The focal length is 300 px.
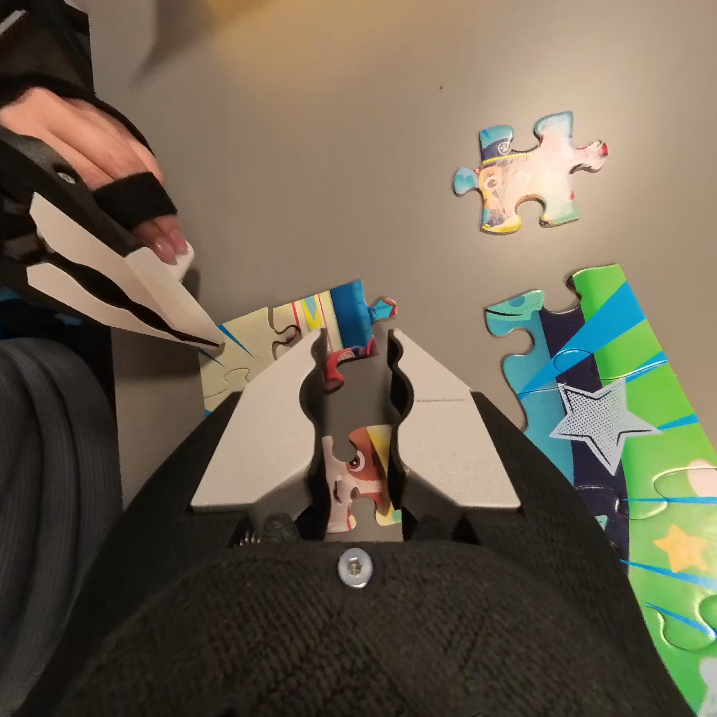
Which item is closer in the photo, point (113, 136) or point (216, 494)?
point (216, 494)

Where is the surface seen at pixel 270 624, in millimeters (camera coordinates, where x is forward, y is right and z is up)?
(44, -13, -39)

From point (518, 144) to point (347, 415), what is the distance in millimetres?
169

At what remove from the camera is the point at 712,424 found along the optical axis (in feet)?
0.384

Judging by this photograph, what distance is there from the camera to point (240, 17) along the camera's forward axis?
9.52 inches

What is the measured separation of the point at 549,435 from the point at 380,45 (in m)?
0.254

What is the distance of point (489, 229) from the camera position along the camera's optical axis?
155mm

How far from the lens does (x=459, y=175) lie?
16.4 cm

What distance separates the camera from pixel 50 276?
16.2 cm

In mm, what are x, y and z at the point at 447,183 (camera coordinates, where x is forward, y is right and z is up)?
(166, 49, 97)

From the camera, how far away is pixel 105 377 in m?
0.323

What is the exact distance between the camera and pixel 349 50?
0.202 metres

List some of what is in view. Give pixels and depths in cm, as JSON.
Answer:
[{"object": "capped dog", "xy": [531, 174], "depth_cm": 15.3}]

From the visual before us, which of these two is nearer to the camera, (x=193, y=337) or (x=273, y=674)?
(x=273, y=674)

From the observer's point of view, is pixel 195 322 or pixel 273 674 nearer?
pixel 273 674

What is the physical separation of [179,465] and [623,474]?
0.161m

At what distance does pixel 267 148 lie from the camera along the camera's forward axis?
21.1 centimetres

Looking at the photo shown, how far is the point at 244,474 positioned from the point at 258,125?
9.81 inches
